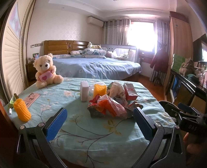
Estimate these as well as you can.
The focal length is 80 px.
Input: Which has the larger distance to the camera, the table near (90, 135) or the white rectangular block near (84, 92)? Tell me briefly.
Output: The white rectangular block, by depth.
Input: How long is the white rectangular block near (84, 92) at its longest point? Tell me briefly.
Output: Roughly 9.0 cm.
Input: How wide is the white rectangular block near (84, 92), for grasping purposes? Tell me briefly.
Output: 3.6 cm wide.
Input: Estimate how far from the lens the plush bear near (46, 70) is. Tell me briefly.
Output: The plush bear near (46, 70) sits about 40.4 cm away.
